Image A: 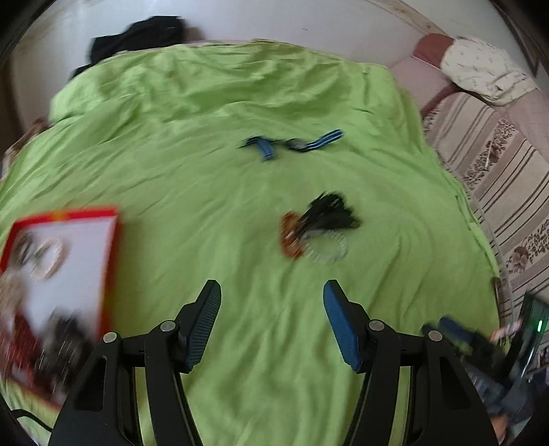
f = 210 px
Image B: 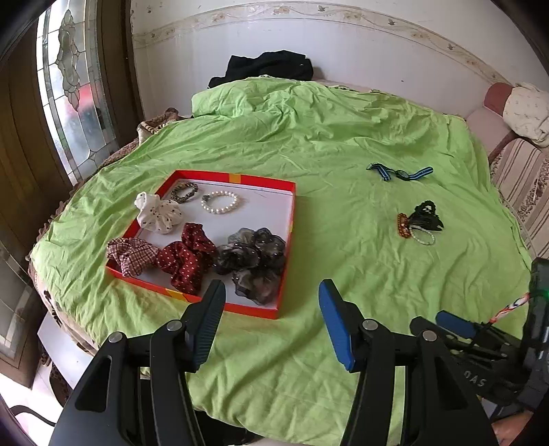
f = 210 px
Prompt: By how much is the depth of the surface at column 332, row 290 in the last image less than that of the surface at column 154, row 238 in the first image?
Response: 132 mm

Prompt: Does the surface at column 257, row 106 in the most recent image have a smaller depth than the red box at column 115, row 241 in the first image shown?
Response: No

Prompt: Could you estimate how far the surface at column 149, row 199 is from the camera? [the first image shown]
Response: About 268 mm

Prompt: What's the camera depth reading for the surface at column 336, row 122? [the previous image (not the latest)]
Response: About 449 mm

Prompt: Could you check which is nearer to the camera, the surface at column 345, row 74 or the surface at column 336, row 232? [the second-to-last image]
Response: The surface at column 336, row 232

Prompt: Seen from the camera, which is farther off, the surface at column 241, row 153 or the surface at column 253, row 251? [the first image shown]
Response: The surface at column 241, row 153

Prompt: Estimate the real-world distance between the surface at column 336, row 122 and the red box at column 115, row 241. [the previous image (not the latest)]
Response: About 504 mm

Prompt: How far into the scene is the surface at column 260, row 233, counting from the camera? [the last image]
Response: About 276 mm

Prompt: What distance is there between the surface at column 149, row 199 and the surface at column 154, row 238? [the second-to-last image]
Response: About 70 mm

